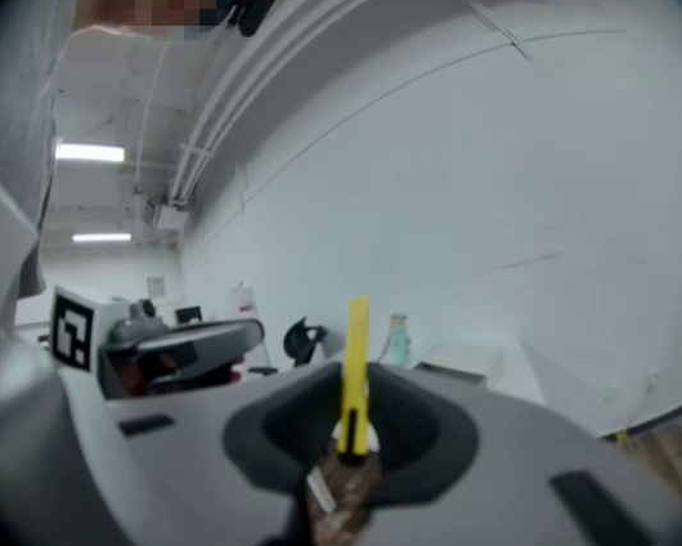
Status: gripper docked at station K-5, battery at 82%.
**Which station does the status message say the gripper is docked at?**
The gripper is docked at station K-5.

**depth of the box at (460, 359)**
49.6 centimeters or so.

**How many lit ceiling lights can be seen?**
Two lit ceiling lights can be seen.

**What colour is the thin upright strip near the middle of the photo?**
Bright yellow

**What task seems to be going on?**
A gripper seems to be handling a thin strip-like object, perhaps to pick it up or move it.

